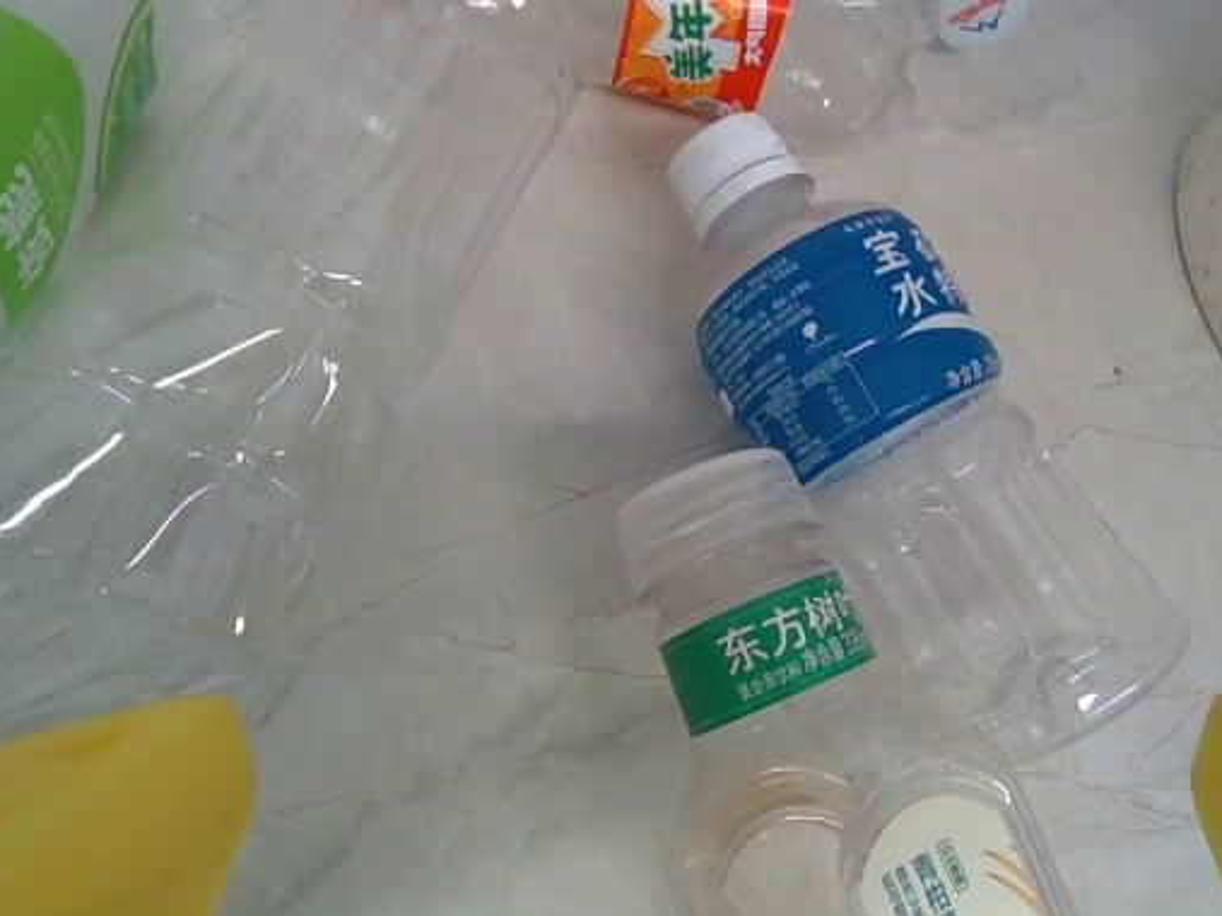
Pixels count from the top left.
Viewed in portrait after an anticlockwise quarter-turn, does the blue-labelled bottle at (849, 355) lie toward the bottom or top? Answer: top
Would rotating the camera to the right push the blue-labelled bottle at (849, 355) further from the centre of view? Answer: no
